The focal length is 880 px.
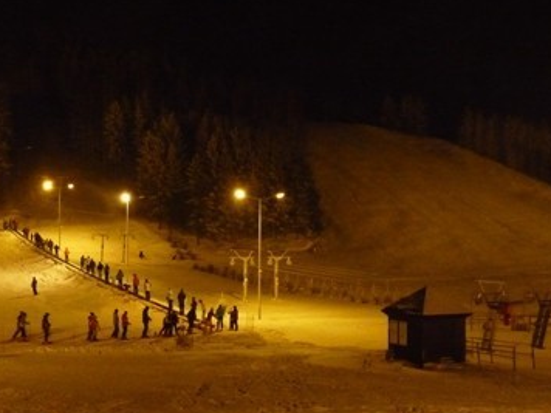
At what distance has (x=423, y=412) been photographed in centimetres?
1957

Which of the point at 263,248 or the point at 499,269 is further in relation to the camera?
the point at 263,248

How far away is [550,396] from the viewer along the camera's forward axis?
21982 millimetres

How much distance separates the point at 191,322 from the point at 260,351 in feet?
12.9

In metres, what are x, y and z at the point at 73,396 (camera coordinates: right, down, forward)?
(-4.83, 4.56, 20.45)

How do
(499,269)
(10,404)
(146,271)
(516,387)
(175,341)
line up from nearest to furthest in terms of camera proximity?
1. (10,404)
2. (516,387)
3. (175,341)
4. (146,271)
5. (499,269)

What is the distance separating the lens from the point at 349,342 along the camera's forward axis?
3232 cm

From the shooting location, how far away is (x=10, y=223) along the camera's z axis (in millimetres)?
72149

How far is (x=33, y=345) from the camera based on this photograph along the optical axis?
1153 inches

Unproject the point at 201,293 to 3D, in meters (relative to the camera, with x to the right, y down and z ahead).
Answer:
(-3.95, 4.67, 46.95)

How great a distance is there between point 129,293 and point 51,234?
3115cm

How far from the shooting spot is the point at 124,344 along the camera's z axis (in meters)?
30.1

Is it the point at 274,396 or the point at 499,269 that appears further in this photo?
the point at 499,269

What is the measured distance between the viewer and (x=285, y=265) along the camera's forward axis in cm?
7064

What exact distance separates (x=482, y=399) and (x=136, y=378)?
29.2 feet

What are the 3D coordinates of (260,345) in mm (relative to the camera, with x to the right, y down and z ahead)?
(-512, 4903, 30691)

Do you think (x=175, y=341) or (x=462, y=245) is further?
(x=462, y=245)

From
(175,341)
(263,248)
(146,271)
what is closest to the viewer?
(175,341)

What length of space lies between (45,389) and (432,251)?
184 ft

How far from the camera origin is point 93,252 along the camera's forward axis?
6215 cm

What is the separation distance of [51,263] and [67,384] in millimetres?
30461

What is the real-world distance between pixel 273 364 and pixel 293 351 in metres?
3.00

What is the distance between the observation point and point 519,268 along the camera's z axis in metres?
66.3
